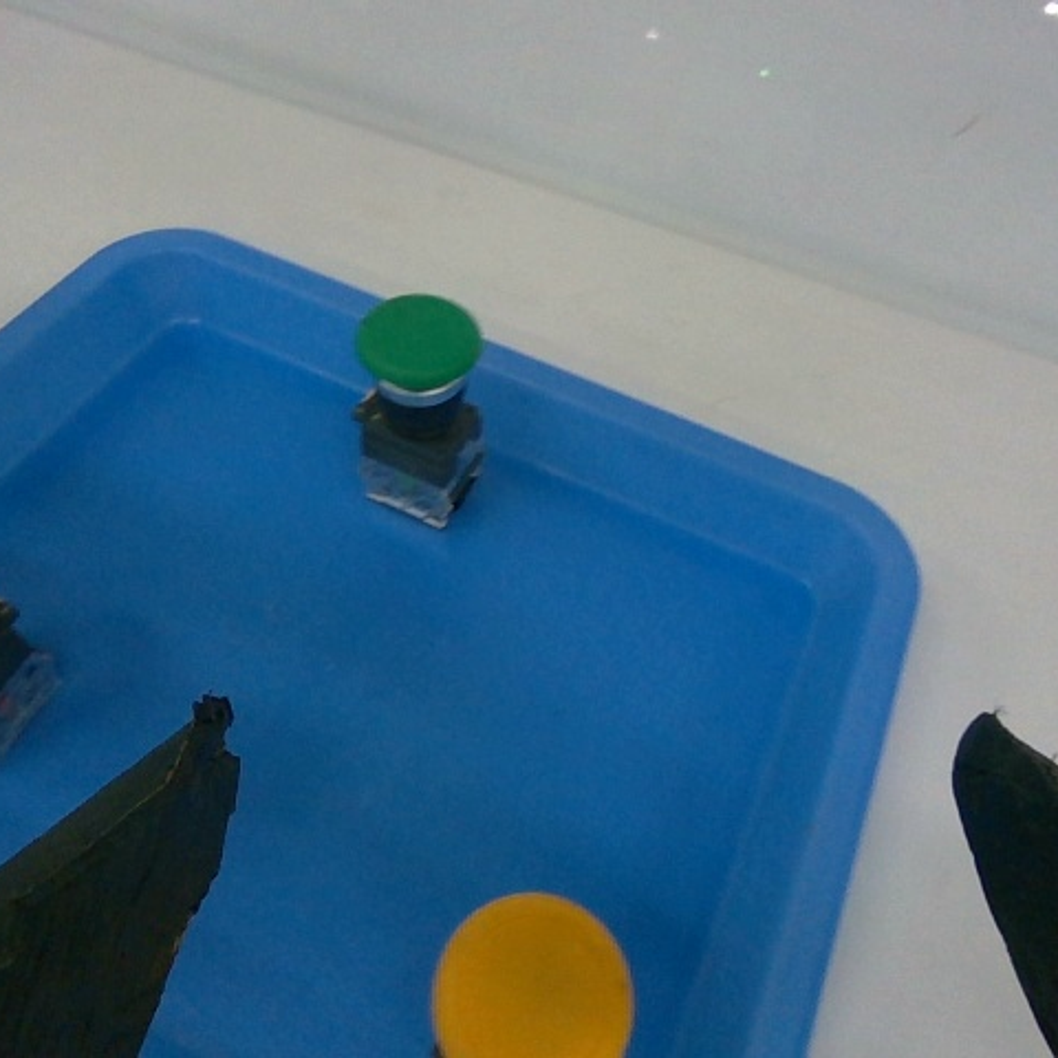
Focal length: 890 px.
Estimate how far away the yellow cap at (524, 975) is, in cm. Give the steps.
Physical size ≈ 3.6 cm
Edges: (437, 975), (629, 975)
Size in the image = 629 - 437 = 192 px
Depth = focal length × physical size / size in the image = 890 × 3.6 / 192 = 16.7 cm
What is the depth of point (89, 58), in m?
0.49
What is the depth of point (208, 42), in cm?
49.8
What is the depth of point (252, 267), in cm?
34.7
